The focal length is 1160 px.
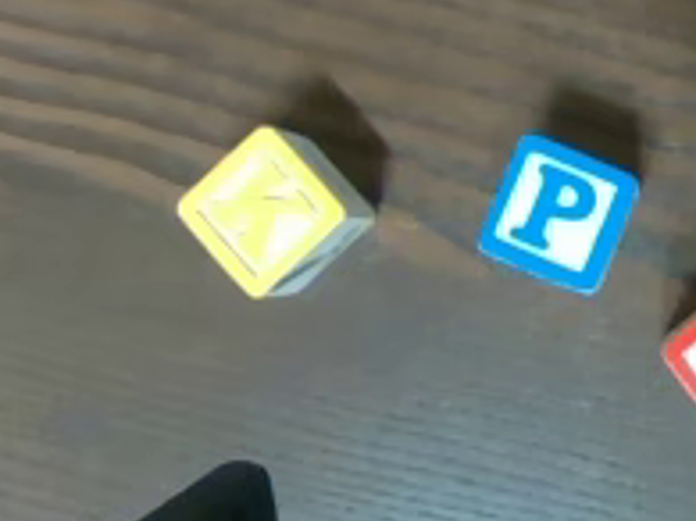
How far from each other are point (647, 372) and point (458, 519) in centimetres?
6.1

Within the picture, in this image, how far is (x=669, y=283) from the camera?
0.964 feet

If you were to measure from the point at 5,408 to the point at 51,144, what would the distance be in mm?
70

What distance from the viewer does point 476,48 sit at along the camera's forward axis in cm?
30.7

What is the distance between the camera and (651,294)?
11.61 inches

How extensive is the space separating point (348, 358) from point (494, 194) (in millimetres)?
57

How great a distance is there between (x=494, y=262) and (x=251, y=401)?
2.84 inches

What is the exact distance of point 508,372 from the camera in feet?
1.000

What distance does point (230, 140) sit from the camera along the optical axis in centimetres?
32.5

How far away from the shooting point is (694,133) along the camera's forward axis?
292mm

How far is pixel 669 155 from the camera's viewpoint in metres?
0.294

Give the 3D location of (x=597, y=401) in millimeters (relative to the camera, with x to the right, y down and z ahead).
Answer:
(64, 37, 299)

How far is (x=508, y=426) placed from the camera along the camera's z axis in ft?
1.000

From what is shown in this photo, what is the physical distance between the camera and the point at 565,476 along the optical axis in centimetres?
30.1

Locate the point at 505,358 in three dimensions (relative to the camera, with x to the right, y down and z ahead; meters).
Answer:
(0.041, 0.025, 0.305)

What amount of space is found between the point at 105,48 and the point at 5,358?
8.5 cm

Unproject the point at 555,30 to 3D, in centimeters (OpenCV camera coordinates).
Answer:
(5.4, -6.1, 30.2)

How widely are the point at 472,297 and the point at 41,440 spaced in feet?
0.387
